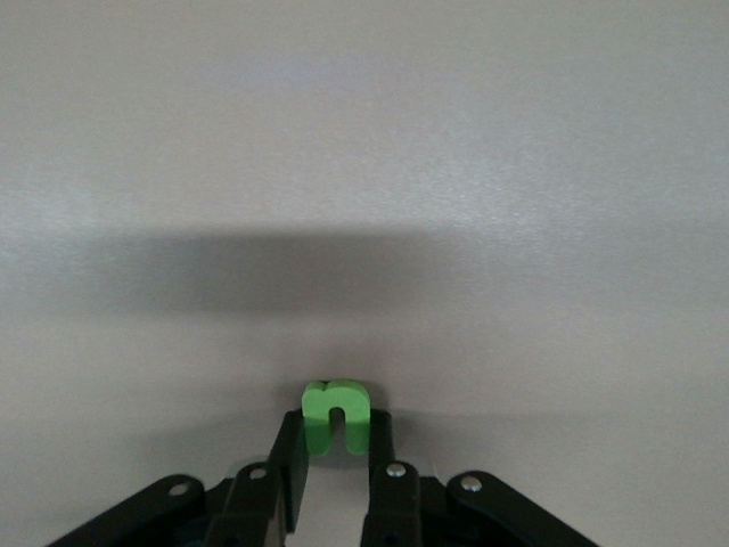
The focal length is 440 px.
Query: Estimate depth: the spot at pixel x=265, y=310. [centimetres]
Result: I'd say 15.6cm.
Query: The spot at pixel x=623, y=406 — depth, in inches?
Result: About 6.2in from the camera.
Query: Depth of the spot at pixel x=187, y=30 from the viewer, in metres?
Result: About 0.150m.
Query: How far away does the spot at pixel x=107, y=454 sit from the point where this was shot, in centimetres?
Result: It's about 16.1cm away.
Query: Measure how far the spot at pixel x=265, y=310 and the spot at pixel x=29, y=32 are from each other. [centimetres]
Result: Close to 12.6cm.
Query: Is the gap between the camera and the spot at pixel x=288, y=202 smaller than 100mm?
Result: No.
